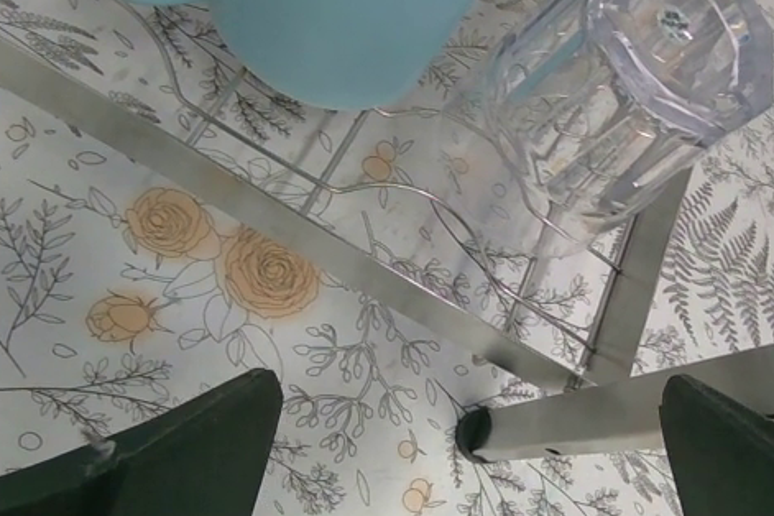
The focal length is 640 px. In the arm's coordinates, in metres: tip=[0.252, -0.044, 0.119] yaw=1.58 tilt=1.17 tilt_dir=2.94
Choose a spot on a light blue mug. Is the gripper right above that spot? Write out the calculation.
Light blue mug: pixel (334, 2)
Where the gripper would land: (336, 423)
Gap right in the image ≈ -0.032 m
Gap up in the image ≈ 0.105 m
Image right, in the arm's axes = (cos(yaw), sin(yaw)) = (cos(1.58), sin(1.58)) = (-0.009, 1.000)
Image up, in the arm's axes = (-sin(yaw), cos(yaw)) = (-1.000, -0.009)
Move = gap right × image right + gap up × image up = -0.032 × (-0.009, 1.000) + 0.105 × (-1.000, -0.009) = (-0.105, -0.033) m
New position = tip + move = (0.252, -0.044) + (-0.105, -0.033) = (0.147, -0.077) m
Length of the move = √((-0.105)² + (-0.033)²) = 0.110 m
Lined up (within 0.02 m)? 0.110 ≥ 0.02, so no
